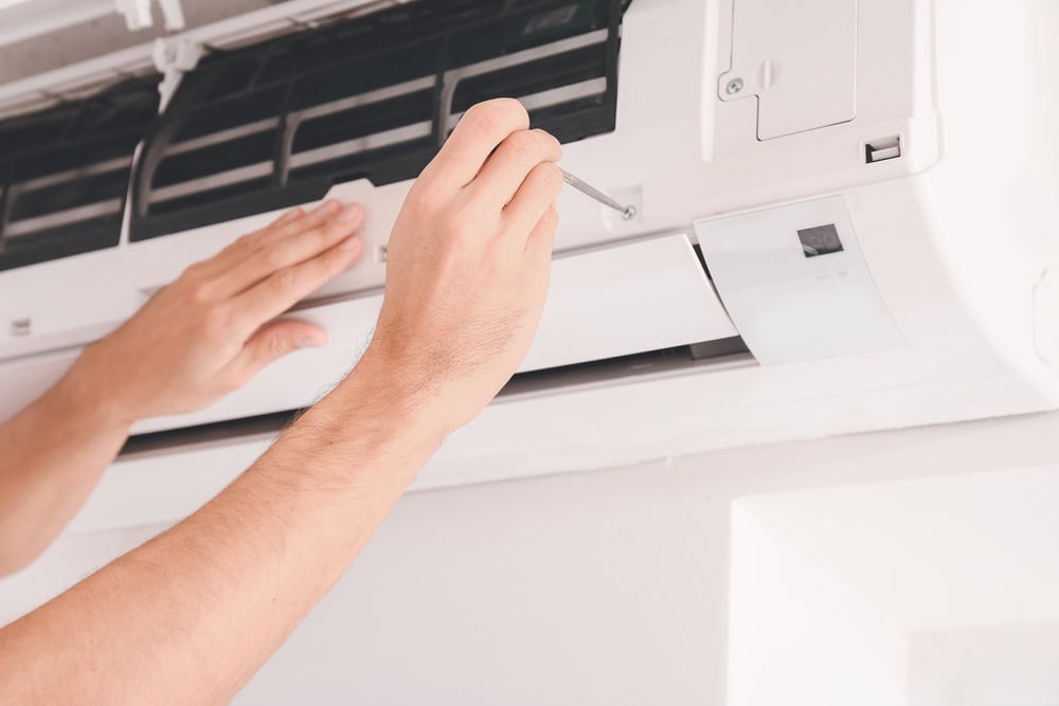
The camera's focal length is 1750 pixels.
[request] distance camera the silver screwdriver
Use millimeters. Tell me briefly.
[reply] 642mm from the camera.
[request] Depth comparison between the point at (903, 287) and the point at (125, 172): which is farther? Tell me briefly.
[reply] Probably the point at (125, 172).
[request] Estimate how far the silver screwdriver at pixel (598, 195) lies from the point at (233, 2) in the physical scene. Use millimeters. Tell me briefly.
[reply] approx 278mm
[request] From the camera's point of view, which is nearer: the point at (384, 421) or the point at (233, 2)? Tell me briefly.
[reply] the point at (384, 421)
